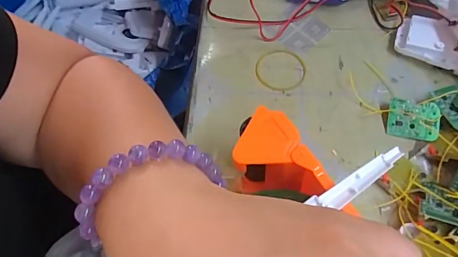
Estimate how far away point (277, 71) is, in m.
0.373
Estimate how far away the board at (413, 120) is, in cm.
33.6
